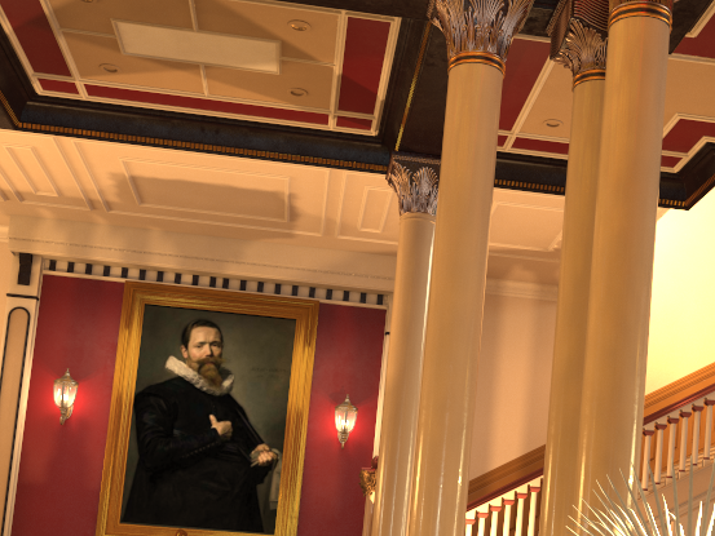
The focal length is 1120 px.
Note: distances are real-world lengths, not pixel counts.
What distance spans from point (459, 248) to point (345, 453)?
812 cm

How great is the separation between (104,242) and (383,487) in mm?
6542

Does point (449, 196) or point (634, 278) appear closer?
point (634, 278)

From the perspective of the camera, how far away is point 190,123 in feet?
36.1

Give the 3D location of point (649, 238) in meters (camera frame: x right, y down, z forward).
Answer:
(1.64, -0.17, 6.34)

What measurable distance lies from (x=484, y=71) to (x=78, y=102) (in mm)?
4832

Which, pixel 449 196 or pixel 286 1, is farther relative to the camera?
pixel 286 1

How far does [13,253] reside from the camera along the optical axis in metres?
15.0

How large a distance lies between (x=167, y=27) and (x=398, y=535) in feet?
15.0

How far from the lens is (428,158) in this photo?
1048 cm

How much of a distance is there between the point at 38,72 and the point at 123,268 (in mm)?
5089

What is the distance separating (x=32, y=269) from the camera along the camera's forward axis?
15.1 metres

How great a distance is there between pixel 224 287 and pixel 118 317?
4.66ft

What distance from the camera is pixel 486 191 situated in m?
7.25

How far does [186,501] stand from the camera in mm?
14467

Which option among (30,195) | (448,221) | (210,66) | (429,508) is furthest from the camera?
(30,195)

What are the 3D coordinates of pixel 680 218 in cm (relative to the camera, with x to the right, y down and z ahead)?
(462, -70, 1620)

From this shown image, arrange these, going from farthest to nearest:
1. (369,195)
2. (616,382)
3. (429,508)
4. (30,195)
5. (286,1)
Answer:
(30,195) > (369,195) > (286,1) > (429,508) > (616,382)

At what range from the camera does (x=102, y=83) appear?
1050cm

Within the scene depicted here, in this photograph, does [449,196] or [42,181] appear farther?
[42,181]

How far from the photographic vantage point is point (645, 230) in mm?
6338

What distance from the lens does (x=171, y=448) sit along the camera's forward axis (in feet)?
48.0

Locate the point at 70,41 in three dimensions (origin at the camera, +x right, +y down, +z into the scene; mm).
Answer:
(-2334, -1777, 9821)
